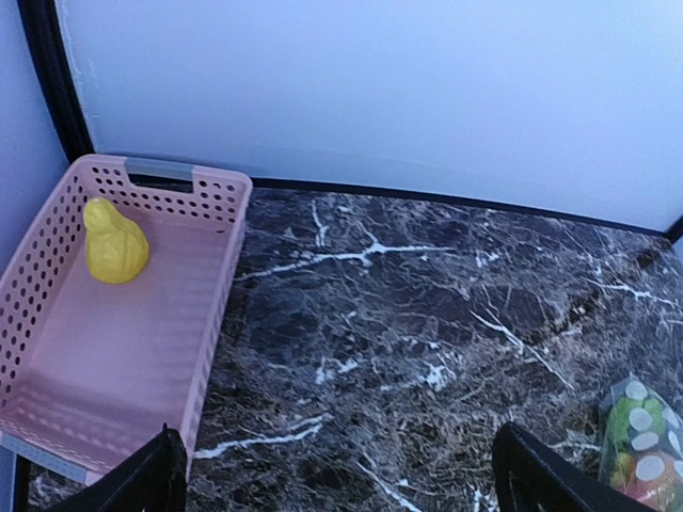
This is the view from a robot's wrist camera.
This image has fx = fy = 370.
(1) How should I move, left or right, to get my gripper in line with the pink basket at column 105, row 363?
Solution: Left, that's it.
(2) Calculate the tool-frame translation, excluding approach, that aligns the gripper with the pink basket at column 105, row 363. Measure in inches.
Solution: You'd move 8.6 inches left and 4.9 inches down.
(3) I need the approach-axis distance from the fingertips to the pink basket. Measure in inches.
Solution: Approximately 6.4 inches.
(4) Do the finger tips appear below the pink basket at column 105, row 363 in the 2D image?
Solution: Yes.
